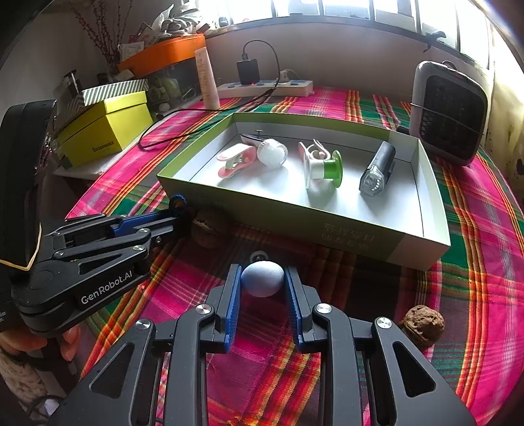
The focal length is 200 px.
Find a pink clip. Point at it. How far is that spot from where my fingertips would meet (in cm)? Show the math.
Where the fingertips would meet: pixel (262, 275), depth ~ 12.9 cm
Pink clip: pixel (237, 157), depth ~ 19.5 cm
Ahead = object depth - fingertip depth = 19.5 - 12.9 = 6.6 cm
Right of the fingertips ~ -2.4 cm
Down from the fingertips ~ -9.9 cm
Straight-line distance = sqrt(ahead**2 + right**2 + down**2) = sqrt(6.6**2 + (-2.4)**2 + (-9.9)**2) = 12.1 cm
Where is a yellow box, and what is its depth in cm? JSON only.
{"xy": [108, 126], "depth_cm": 30.0}
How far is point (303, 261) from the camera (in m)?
0.134
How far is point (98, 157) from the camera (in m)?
0.359
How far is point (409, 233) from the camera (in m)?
0.094
